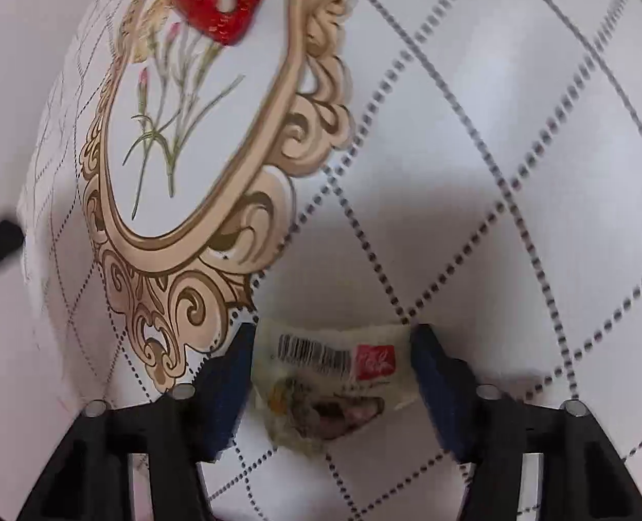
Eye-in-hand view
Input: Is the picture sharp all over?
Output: No, it's somewhat soft, and the small print on the packet is hard to read.
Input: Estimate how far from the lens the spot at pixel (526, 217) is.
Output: 0.087m
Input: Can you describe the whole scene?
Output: A black gripper with dark blue finger pads is around a small pale packet that has a barcode and a red patch on it. Below is a shiny white covering with crossing dotted lines and a printed ornate golden-brown frame around some pink flowers. Part of a glossy red object shows at the top edge.
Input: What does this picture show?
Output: A two-fingered gripper has a small, crinkly packet between its fingers, above a white patterned tablecloth.
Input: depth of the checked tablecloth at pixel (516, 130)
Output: 0.085m
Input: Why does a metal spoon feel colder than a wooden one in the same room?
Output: Metal conducts heat away from your hand faster than wood does.
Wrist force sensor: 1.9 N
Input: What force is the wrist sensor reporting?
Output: 1.9 N
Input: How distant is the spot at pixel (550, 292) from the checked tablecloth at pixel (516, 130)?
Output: 0.055m
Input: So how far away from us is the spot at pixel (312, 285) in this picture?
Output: 0.125m
